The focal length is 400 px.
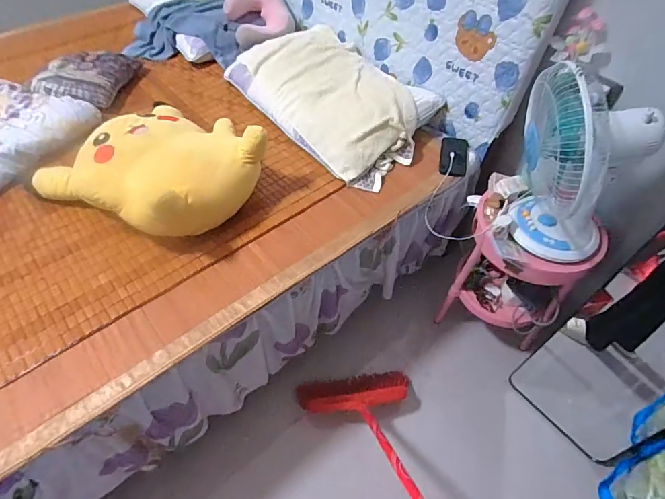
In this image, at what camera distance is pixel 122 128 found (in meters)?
1.00

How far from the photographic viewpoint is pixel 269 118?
126.8 cm

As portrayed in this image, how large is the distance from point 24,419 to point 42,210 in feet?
1.86

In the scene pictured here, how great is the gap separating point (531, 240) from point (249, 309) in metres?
0.71

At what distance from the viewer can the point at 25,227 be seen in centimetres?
100.8

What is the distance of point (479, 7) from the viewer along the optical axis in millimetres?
1012

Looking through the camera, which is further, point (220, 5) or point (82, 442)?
point (220, 5)

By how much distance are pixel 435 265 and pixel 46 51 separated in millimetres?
1652

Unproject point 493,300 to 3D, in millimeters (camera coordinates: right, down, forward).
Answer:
(493, 156, 1219)

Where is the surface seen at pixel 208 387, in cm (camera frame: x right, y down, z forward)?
(-30.0, 33.2, 95.9)

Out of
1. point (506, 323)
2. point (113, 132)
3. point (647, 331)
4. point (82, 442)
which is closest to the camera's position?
point (82, 442)

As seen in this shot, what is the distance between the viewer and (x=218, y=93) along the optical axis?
138.7 cm

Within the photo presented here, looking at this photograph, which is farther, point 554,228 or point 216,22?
point 216,22

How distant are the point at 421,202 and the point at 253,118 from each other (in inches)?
24.25

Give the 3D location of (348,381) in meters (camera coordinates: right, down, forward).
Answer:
(0.052, 0.423, 1.273)

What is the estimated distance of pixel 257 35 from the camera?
149.7 cm

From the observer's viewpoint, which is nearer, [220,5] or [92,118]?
[92,118]

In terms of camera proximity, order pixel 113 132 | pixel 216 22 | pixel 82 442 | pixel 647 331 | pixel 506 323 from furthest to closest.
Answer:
pixel 647 331 > pixel 216 22 > pixel 506 323 > pixel 113 132 > pixel 82 442

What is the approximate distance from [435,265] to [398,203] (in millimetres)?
545

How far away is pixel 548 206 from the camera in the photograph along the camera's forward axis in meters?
0.96

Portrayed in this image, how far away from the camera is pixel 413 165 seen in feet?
3.78

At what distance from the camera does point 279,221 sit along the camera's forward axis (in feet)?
3.41

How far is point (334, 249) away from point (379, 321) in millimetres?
782
